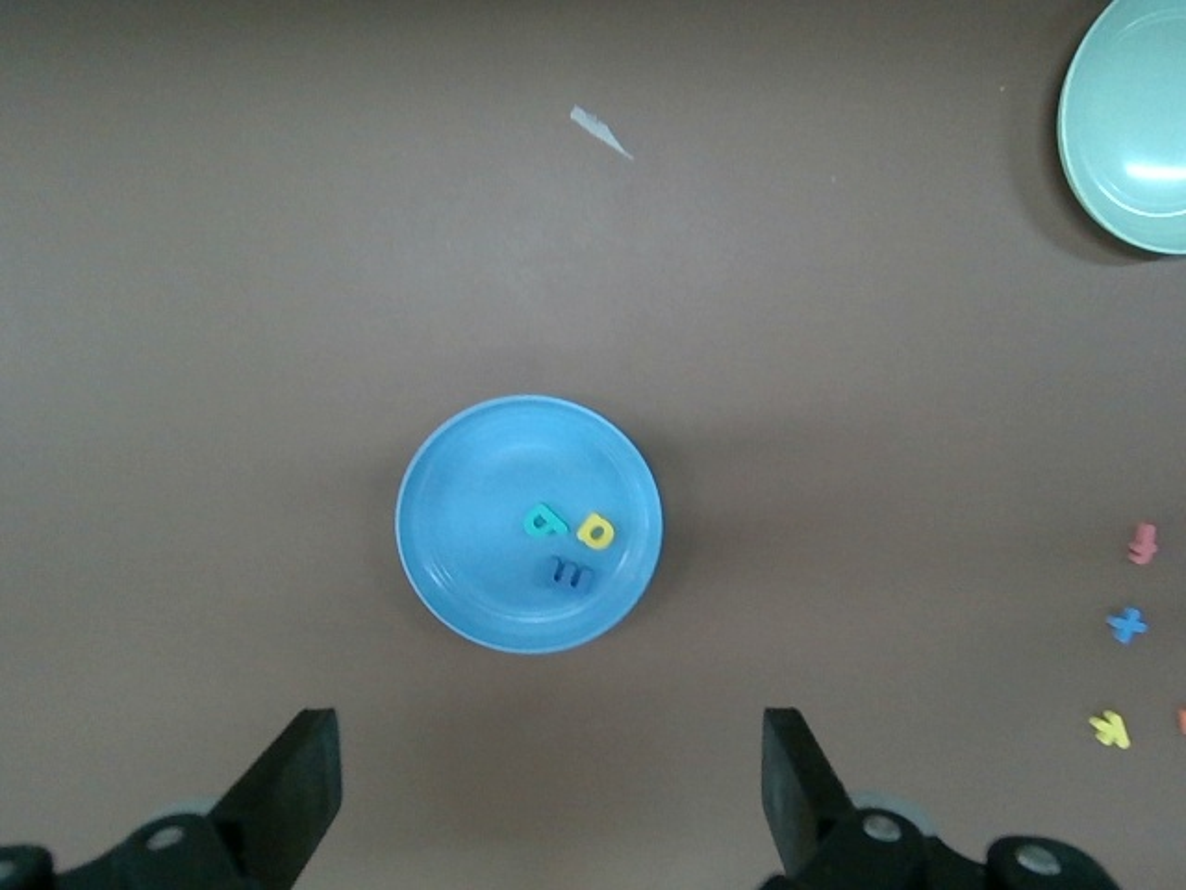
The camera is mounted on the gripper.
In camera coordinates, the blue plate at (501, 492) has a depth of 549 mm.
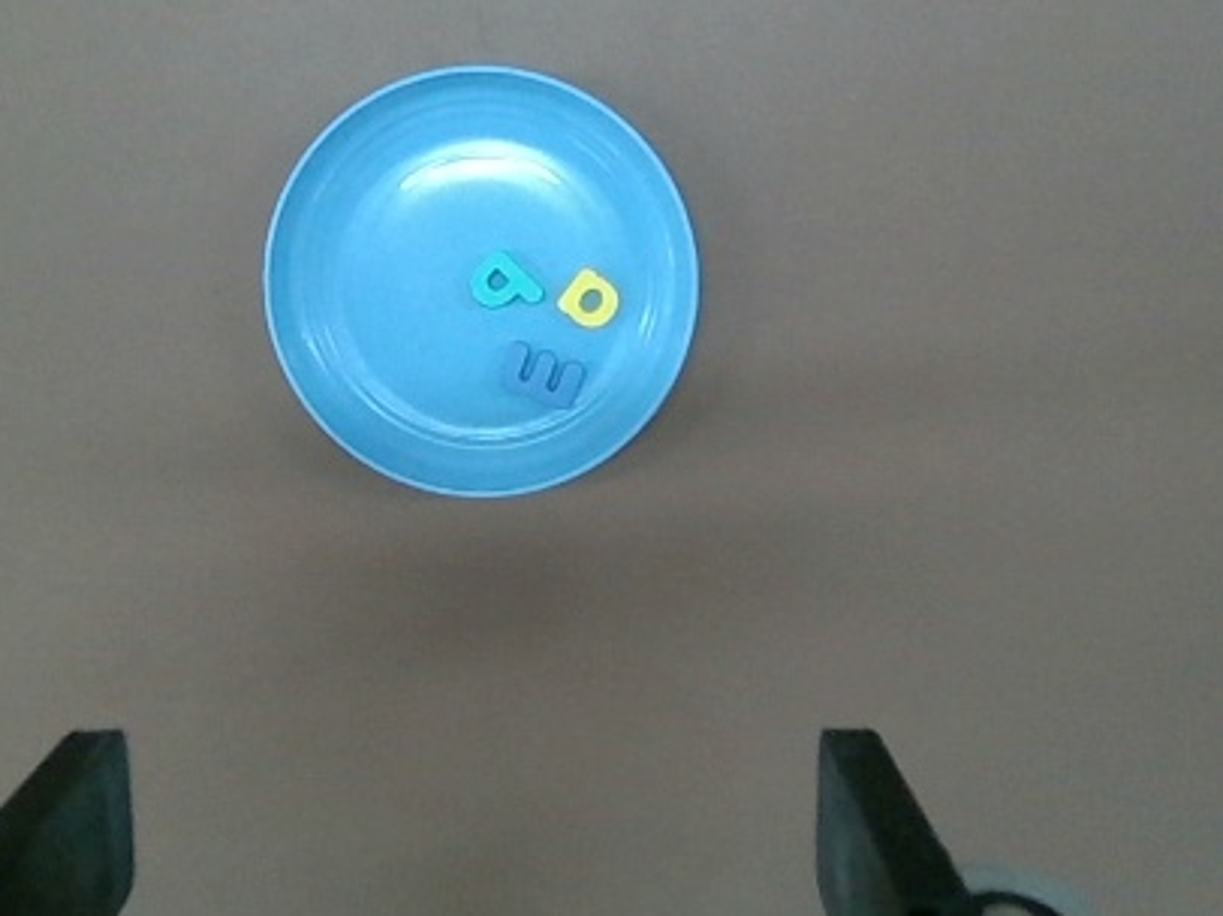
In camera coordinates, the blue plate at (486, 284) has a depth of 546 mm.
